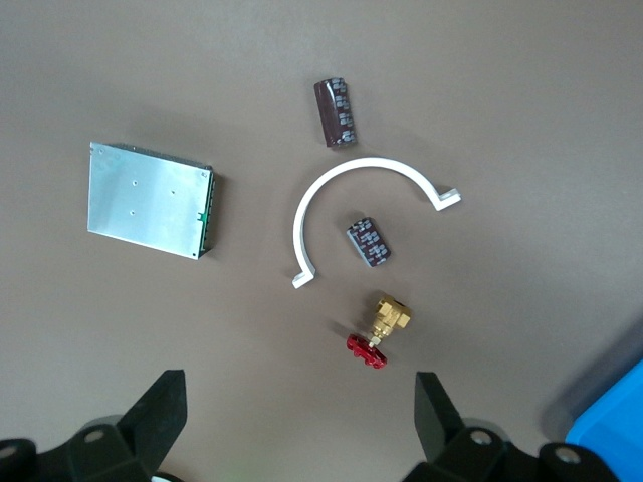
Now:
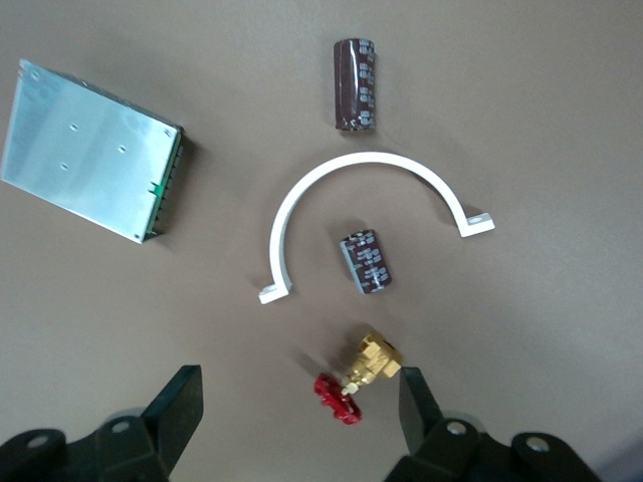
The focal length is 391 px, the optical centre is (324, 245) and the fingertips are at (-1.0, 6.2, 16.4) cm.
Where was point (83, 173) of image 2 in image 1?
[147, 215]
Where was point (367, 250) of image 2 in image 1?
[367, 233]
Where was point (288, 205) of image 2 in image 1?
[302, 210]
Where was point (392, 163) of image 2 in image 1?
[374, 165]
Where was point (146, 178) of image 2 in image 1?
[193, 210]
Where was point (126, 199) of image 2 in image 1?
[181, 228]
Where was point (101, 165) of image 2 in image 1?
[159, 206]
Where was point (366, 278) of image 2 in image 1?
[370, 254]
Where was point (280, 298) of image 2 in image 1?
[308, 282]
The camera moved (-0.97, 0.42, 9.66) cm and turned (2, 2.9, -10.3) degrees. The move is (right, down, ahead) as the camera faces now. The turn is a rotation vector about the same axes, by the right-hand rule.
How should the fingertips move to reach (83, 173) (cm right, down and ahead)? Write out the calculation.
Match in image 1: (147, 215)
Lens distortion: small
Without the rotation = (147, 215) rotated by (-2, -2.9, 10.3) degrees = (131, 194)
Parallax in x = 131 − 83 = 48 px
Pixels from centre = 131 − 324 = -193 px
Depth = (focal length × move right − pixels from centre × move ahead) / parallax = (391 × (-0.97) − (-193) × 9.66) / 48 = (-379.27 − (-1864.38)) / 48 = 1485.11 / 48 = 30.9 cm
Right of the camera ≈ -19.3 cm
Down from the camera ≈ -5.8 cm
From the fingertips = (right, down, depth) − fingertips = (-19.3, -5.8, 30.9) − (-1.0, 6.2, 16.4) = (-18.3, -12.0, 14.5) cm
If I closed now, would that point be between the fingertips? no
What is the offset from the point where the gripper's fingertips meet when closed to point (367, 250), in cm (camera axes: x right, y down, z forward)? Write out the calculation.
Match in image 1: (367, 233)
Lens distortion: small
Without the rotation = (367, 233) rotated by (-2, -2.9, 10.3) degrees = (347, 253)
Parallax in x = 347 − 367 = -20 px
Pixels from centre = 347 − 324 = 23 px
Depth = (focal length × move right − pixels from centre × move ahead) / parallax = (391 × (-0.97) − 23 × 9.66) / (-20) = (-379.27 − 222.18) / (-20) = -601.45 / (-20) = 30.1 cm
Right of the camera = (x − centre x) × depth / focal length = (367 − 324) × 30.1 / 391 = 3.3 cm
Down from the camera = (y − centre y) × depth / focal length = (250 − 245) × 30.1 / 391 = 0.4 cm
From the fingertips = (right, down, depth) − fingertips = (3.3, 0.4, 30.1) − (-1.0, 6.2, 16.4) = (4.3, -5.8, 13.7) cm
If I closed now, would that point be between the fingertips? no
